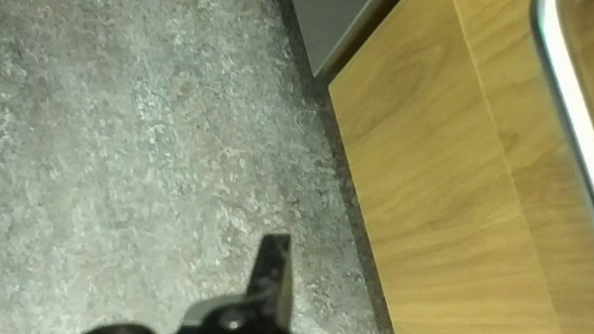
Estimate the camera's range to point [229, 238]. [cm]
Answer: 88.2 centimetres
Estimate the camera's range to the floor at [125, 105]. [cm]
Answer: 88.9 centimetres
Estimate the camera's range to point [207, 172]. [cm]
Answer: 89.5 centimetres
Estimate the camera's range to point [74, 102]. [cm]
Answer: 87.4 centimetres
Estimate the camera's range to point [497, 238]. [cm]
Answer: 54.4 centimetres
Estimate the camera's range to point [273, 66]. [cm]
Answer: 95.3 centimetres
